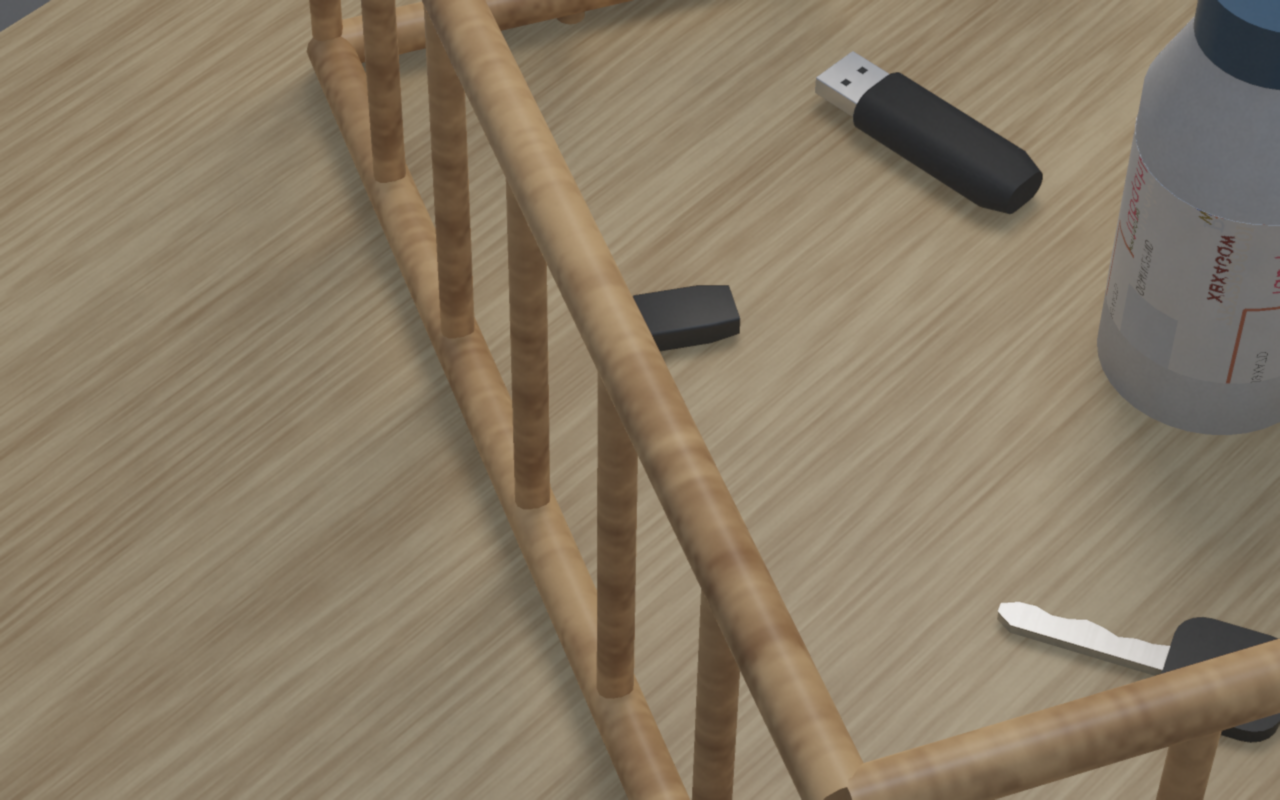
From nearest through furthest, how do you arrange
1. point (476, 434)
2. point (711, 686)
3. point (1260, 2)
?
point (711, 686) → point (1260, 2) → point (476, 434)

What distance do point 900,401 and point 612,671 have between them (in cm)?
9.9

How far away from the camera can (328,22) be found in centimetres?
64.3

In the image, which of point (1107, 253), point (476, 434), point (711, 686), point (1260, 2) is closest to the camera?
point (711, 686)

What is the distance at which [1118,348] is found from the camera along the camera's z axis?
592 millimetres

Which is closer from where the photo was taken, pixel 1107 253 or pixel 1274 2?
pixel 1274 2

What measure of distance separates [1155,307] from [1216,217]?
0.030 m

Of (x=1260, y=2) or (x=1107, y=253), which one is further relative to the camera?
(x=1107, y=253)

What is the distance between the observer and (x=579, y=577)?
55.2cm

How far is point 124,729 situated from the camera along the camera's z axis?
1.779 ft

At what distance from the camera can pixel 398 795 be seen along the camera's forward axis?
0.534m

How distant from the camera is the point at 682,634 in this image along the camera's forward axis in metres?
0.558

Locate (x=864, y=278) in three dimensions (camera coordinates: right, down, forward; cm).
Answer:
(4.5, -2.5, 61.8)

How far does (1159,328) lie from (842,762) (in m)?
0.189

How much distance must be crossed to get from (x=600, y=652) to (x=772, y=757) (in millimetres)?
38

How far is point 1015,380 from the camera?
600 millimetres

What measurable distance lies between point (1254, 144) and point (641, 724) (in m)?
0.148

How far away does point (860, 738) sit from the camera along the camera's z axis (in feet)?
1.781

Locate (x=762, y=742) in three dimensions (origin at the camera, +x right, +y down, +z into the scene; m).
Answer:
(0.022, 0.061, 0.542)

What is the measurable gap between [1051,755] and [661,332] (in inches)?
7.89

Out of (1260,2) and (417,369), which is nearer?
(1260,2)

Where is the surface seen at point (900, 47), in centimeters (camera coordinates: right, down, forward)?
(5.6, -7.6, 66.4)

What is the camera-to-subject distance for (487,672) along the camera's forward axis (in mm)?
551
